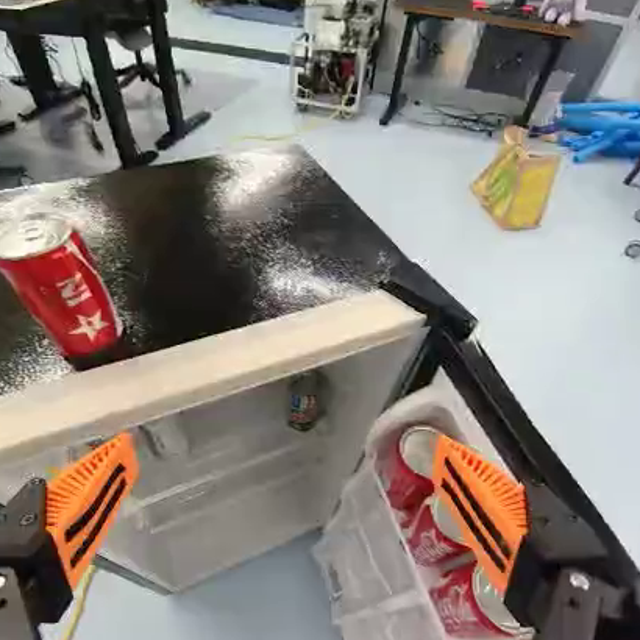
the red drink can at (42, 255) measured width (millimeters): 57
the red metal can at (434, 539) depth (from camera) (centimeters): 32.9
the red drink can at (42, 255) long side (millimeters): 118
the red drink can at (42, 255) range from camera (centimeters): 24.4
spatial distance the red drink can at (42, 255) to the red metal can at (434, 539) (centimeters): 37.9
